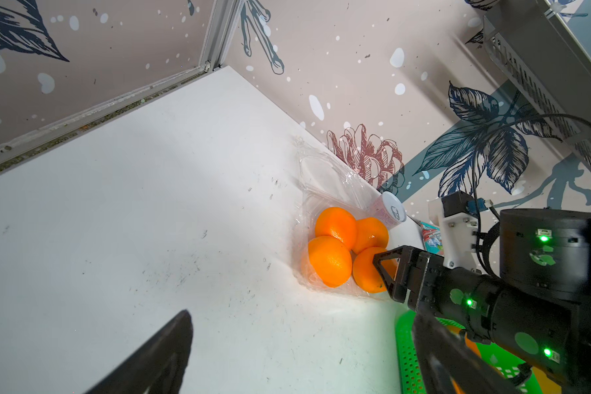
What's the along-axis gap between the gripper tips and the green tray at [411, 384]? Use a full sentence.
The fingertips would draw even with the green tray after a forward move of 11.1 centimeters.

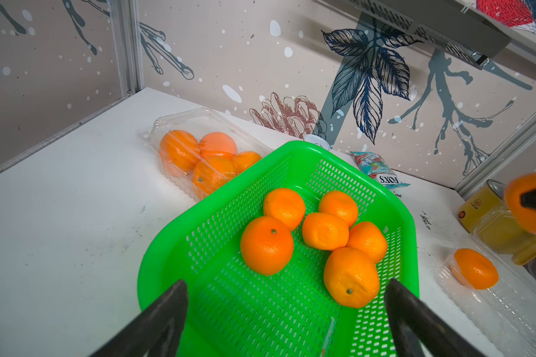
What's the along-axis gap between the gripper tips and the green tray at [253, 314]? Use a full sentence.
The fingertips would draw even with the green tray after a forward move of 9.0 centimeters.

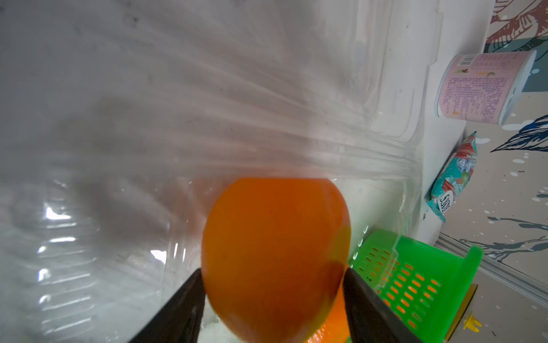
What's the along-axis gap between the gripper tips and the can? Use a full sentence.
The fingertips would draw even with the can after a forward move of 16.8 centimeters.

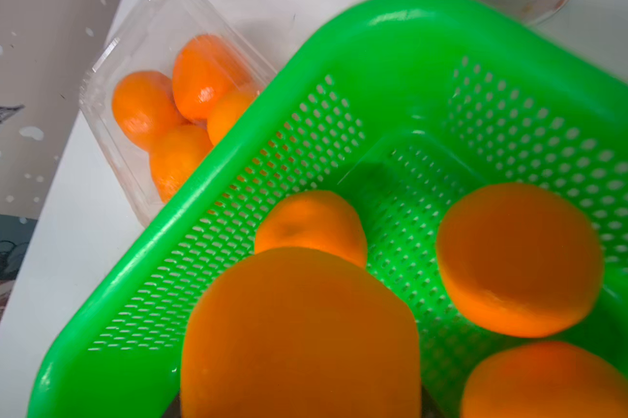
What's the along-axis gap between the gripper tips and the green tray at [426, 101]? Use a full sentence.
The fingertips would draw even with the green tray after a forward move of 15.7 centimeters.

